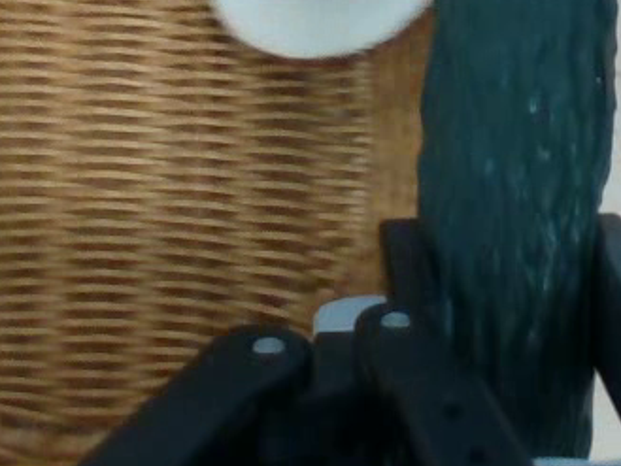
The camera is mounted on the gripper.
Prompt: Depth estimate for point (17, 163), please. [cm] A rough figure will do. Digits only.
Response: 35

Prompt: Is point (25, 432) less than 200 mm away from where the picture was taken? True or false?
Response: false

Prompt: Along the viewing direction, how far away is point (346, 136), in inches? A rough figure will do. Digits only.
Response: 14

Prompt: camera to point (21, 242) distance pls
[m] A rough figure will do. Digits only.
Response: 0.34

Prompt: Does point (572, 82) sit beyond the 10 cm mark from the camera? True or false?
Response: true

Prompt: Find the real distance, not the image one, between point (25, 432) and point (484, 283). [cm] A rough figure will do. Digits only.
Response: 20

